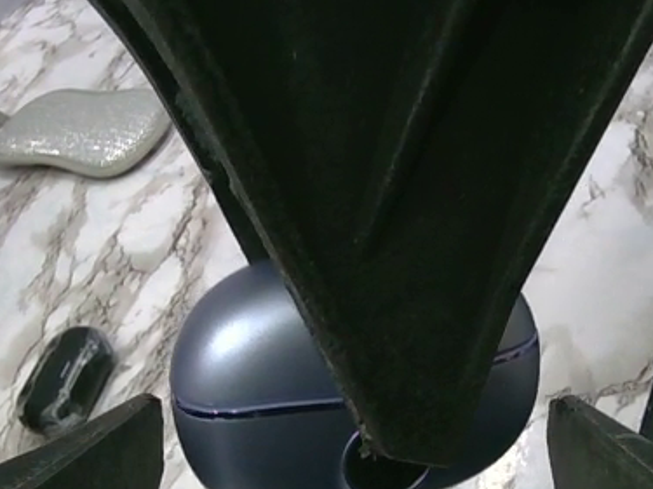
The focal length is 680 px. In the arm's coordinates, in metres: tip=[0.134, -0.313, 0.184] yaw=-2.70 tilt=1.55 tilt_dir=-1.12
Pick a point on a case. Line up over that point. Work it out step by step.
Case: at (239, 399)
Where the gripper would land: (355, 414)
Error right in the image ≈ -0.007 m
Error up in the image ≈ -0.023 m (measured in the arm's xy plane; from this camera angle, the point appears above the landing spot)
Image right, in the arm's axes = (cos(yaw), sin(yaw)) = (cos(-2.70), sin(-2.70)) = (-0.904, -0.427)
Image up, in the arm's axes = (-sin(yaw), cos(yaw)) = (0.427, -0.904)
Move = error right × image right + error up × image up = -0.007 × (-0.904, -0.427) + (-0.023) × (0.427, -0.904) = (-0.003, 0.024) m
New position = tip + move = (0.134, -0.313) + (-0.003, 0.024) = (0.131, -0.289) m
Distance to move = √((-0.003)² + 0.024²) = 0.024 m
Lined up before the move (within 0.02 m)? 0.024 ≥ 0.02, so no
